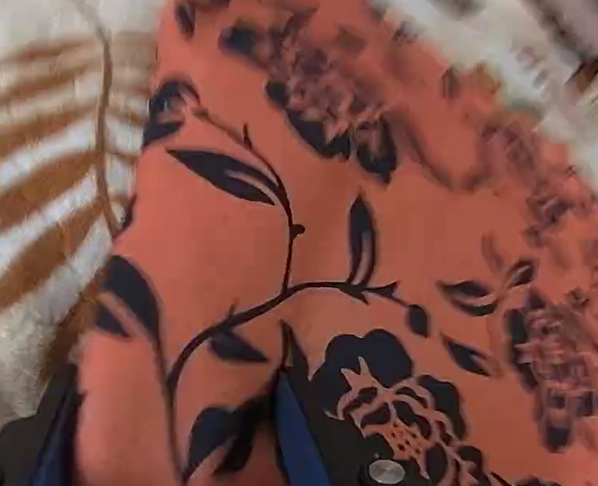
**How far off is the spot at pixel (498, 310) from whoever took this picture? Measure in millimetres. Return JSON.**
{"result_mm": 191}

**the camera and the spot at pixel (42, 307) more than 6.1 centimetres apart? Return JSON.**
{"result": true}

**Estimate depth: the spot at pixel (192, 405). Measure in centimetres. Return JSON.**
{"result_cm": 9.9}

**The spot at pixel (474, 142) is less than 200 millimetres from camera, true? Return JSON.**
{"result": false}

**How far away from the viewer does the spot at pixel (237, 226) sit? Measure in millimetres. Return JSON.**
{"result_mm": 125}

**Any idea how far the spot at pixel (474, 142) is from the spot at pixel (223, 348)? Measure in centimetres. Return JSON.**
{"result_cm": 19.9}

